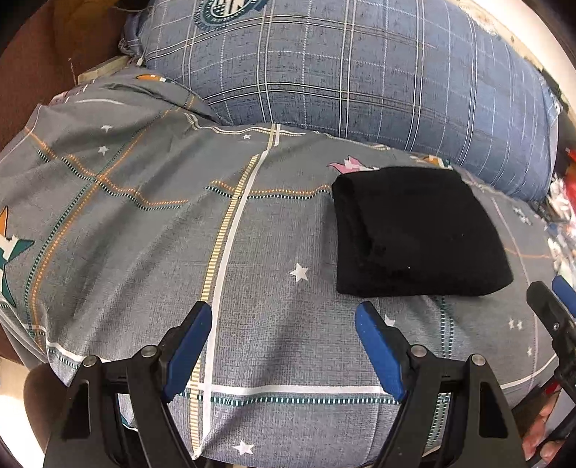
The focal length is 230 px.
Give a pixel on the folded black pants, and its distance along the optical axis in m.
(414, 231), 0.16 m

Find the grey patterned bedsheet and give the pixel.
(145, 224)

Please report the distance between the lens and the blue plaid pillow at (340, 68). (Unit: m) Round it. Use a full sentence.
The z-distance from the camera to the blue plaid pillow at (340, 68) is 0.34 m.

which is deeper the spot at pixel (401, 134) or the spot at pixel (144, 267)
Use a full sentence.
For the spot at pixel (401, 134) versus the spot at pixel (144, 267), the deeper object is the spot at pixel (401, 134).

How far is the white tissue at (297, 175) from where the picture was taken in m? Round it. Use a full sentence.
I can't spot any white tissue.

Depth reading at the spot at pixel (408, 113) in m? Round it. Use a full sentence.
From the viewpoint of this photo, the spot at pixel (408, 113) is 0.37 m away.

